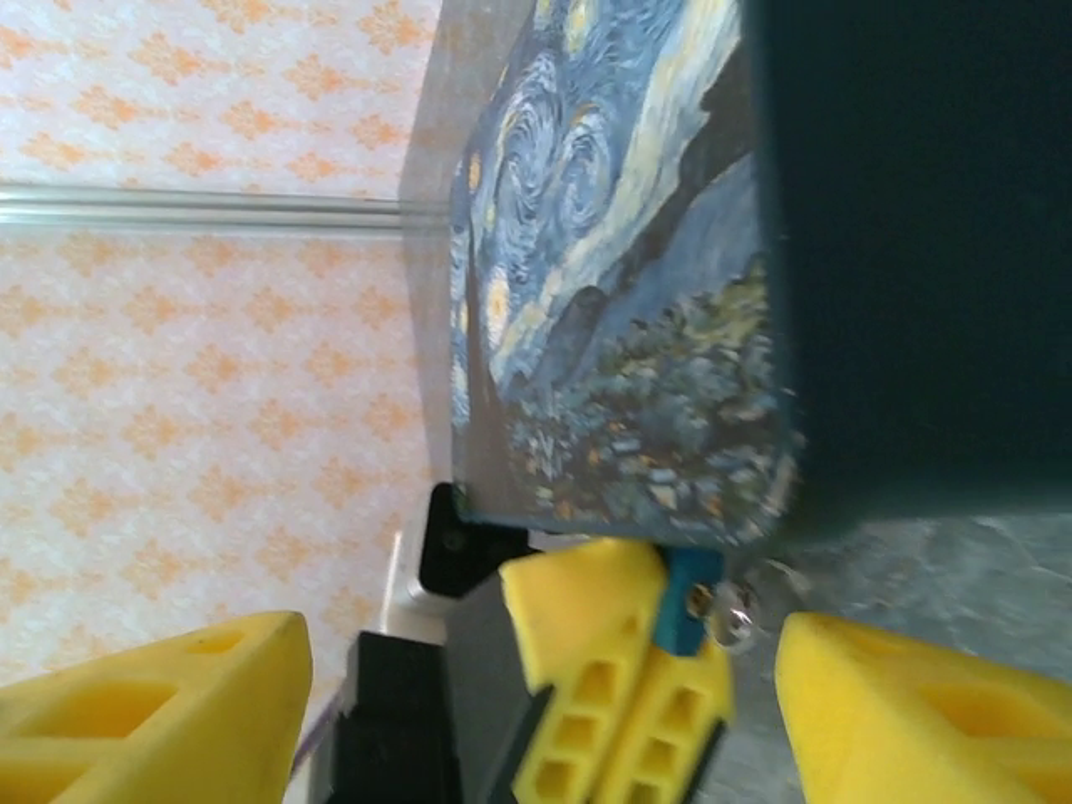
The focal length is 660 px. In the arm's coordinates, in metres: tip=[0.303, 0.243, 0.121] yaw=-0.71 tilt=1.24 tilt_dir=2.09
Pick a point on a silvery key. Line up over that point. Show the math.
Silvery key: at (734, 622)
Spot straight below the gripper: (1045, 549)
Gap right in the picture ~ -0.021 m
Gap up in the picture ~ -0.015 m
Picture right, in the arm's axes = (cos(yaw), sin(yaw)) = (cos(-0.71), sin(-0.71)) = (0.758, -0.652)
Picture up, in the arm's axes = (-sin(yaw), cos(yaw)) = (0.652, 0.758)
Move = gap right * picture right + gap up * picture up = -0.021 * (0.758, -0.652) + (-0.015) * (0.652, 0.758) = (-0.026, 0.002) m
Goal = tip + move = (0.303, 0.243) + (-0.026, 0.002) = (0.277, 0.245) m
Length of the move = sqrt((-0.026)**2 + 0.002**2) = 0.026 m
Already lined up (within 0.02 m)? 0.026 >= 0.02, so no
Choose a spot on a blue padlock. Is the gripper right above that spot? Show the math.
Blue padlock: at (687, 597)
Spot straight below the gripper: (1045, 549)
Gap right in the picture ~ -0.033 m
Gap up in the picture ~ -0.014 m
Picture right, in the arm's axes = (cos(yaw), sin(yaw)) = (cos(-0.71), sin(-0.71)) = (0.758, -0.652)
Picture up, in the arm's axes = (-sin(yaw), cos(yaw)) = (0.652, 0.758)
Move = gap right * picture right + gap up * picture up = -0.033 * (0.758, -0.652) + (-0.014) * (0.652, 0.758) = (-0.034, 0.011) m
Goal = tip + move = (0.303, 0.243) + (-0.034, 0.011) = (0.269, 0.254) m
Length of the move = sqrt((-0.034)**2 + 0.011**2) = 0.036 m
Lined up (within 0.02 m)? 0.036 >= 0.02, so no
